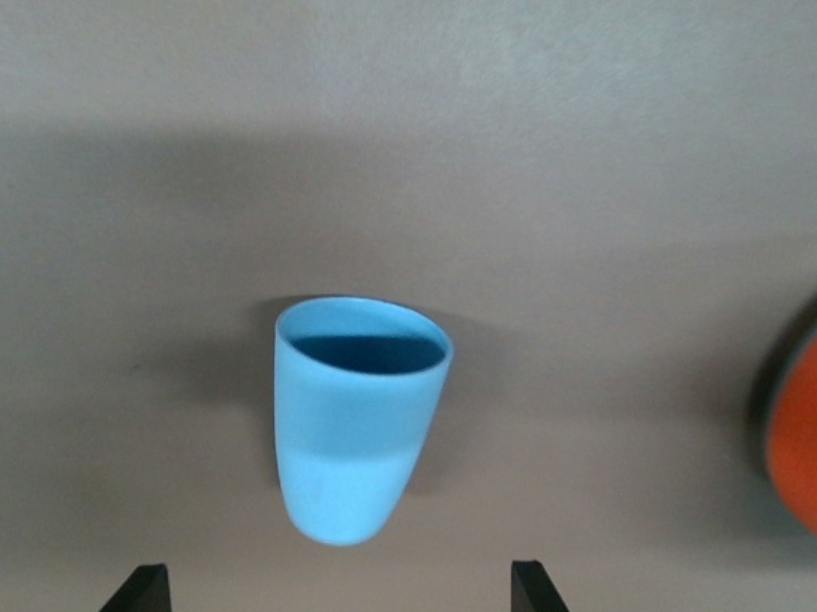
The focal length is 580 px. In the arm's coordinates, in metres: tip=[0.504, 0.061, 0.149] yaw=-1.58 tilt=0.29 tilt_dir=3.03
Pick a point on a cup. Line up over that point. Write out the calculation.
Cup: pixel (332, 453)
Spot straight below the gripper: (357, 427)
Error right in the picture ≈ -0.011 m
Error up in the picture ≈ -0.014 m
Picture right, in the arm's axes = (cos(yaw), sin(yaw)) = (cos(-1.58), sin(-1.58)) = (-0.009, -1.000)
Picture up, in the arm's axes = (-sin(yaw), cos(yaw)) = (1.000, -0.009)
Move = error right * picture right + error up * picture up = -0.011 * (-0.009, -1.000) + (-0.014) * (1.000, -0.009) = (-0.014, 0.011) m
New position = tip + move = (0.504, 0.061) + (-0.014, 0.011) = (0.490, 0.072) m
Distance to move = sqrt((-0.014)^2 + 0.011^2) = 0.018 m
Lined up before the move (within 0.02 m)? 0.018 < 0.02, so yes
